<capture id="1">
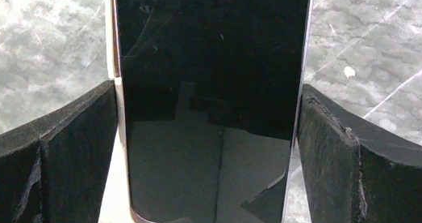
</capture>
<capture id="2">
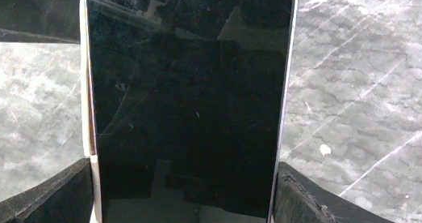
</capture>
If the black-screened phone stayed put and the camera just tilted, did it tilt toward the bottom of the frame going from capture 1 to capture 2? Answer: no
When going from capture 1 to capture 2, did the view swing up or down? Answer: up
